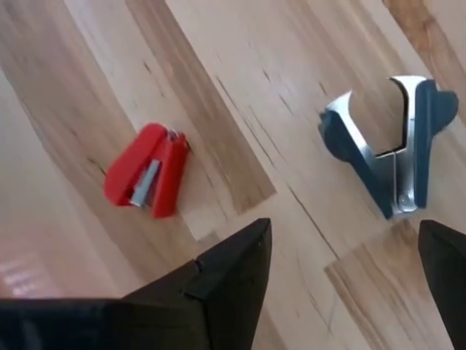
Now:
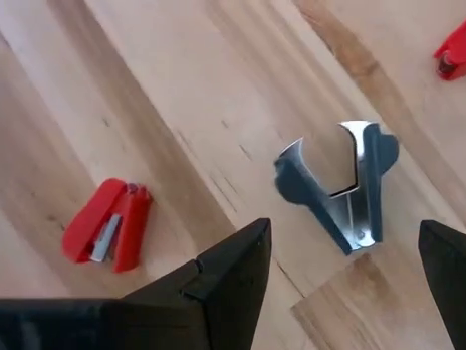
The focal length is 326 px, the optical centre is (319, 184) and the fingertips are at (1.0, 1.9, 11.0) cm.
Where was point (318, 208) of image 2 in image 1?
[362, 167]
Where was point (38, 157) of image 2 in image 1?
[80, 100]
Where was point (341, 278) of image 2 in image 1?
[378, 241]
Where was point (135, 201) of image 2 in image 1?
[174, 148]
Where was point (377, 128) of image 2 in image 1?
[433, 84]
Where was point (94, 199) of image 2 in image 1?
[134, 144]
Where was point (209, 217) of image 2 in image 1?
[245, 167]
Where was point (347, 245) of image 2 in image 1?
[389, 209]
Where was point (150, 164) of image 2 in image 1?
[189, 111]
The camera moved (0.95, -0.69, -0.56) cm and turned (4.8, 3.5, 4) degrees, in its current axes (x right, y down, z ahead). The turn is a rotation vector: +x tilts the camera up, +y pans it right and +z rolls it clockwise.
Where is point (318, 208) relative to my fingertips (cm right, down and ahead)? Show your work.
Same point in image 1: (362, 167)
Lens distortion: small
With the camera's turn undone = (362, 167) rotated by (-4.8, -3.5, -4) degrees = (342, 192)
Parallax in x = 342 - 318 = 24 px
Pixels from centre = 342 - 319 = 23 px
Depth = (focal length · move right - pixels from centre · move ahead) / parallax = (326 · 0.95 - 23 · (-0.56)) / 24 = (309.7 - (-12.88)) / 24 = 322.58 / 24 = 13.4 cm
Right of the camera = (x - centre x) · depth / focal length = (318 - 319) · 13.4 / 326 = 0.0 cm
Down from the camera = (y - centre y) · depth / focal length = (208 - 184) · 13.4 / 326 = 1.0 cm
From the fingertips = (right, down, depth) - fingertips = (0.0, 1.0, 13.4) - (1.0, 1.9, 11.0) = (-1.0, -0.9, 2.4) cm
If I closed now, would that point be between the fingertips? no
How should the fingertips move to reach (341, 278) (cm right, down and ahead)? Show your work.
Same point in image 1: (378, 241)
Lens distortion: small
With the camera's turn undone = (378, 241) rotated by (-4.8, -3.5, -4) degrees = (363, 265)
Parallax in x = 363 - 341 = 22 px
Pixels from centre = 363 - 319 = 44 px
Depth = (focal length · move right - pixels from centre · move ahead) / parallax = (326 · 0.95 - 44 · (-0.56)) / 22 = (309.7 - (-24.64)) / 22 = 334.34 / 22 = 15.2 cm
Right of the camera = (x - centre x) · depth / focal length = (341 - 319) · 15.2 / 326 = 1.0 cm
Down from the camera = (y - centre y) · depth / focal length = (278 - 184) · 15.2 / 326 = 4.4 cm
From the fingertips = (right, down, depth) - fingertips = (1.0, 4.4, 15.2) - (1.0, 1.9, 11.0) = (0.0, 2.5, 4.2) cm
If I closed now, would that point be between the fingertips? no
